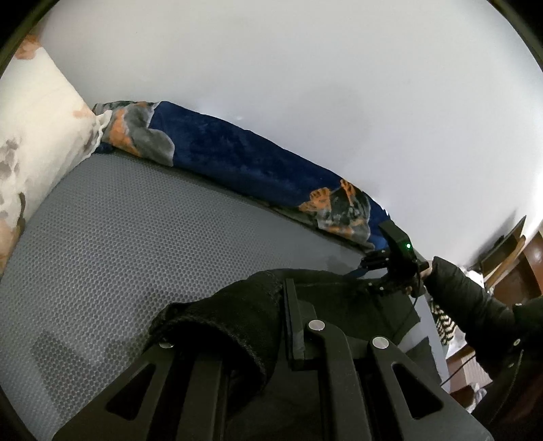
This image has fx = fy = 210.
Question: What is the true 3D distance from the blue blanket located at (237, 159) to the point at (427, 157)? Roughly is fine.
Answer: 53 centimetres

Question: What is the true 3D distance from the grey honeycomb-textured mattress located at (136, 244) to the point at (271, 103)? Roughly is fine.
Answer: 34 centimetres

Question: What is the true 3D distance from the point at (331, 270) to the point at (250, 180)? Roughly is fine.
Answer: 24 centimetres

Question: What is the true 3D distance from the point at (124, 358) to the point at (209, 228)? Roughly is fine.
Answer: 21 centimetres

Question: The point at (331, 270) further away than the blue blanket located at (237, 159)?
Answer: Yes

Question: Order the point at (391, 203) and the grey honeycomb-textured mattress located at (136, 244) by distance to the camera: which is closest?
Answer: The grey honeycomb-textured mattress located at (136, 244)

